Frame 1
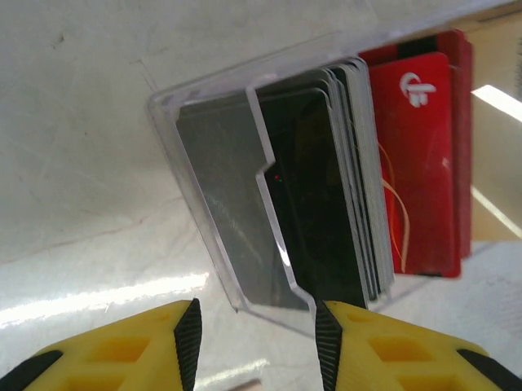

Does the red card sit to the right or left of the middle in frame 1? right
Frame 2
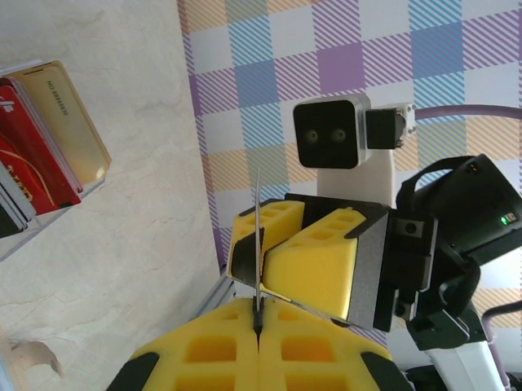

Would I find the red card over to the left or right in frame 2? left
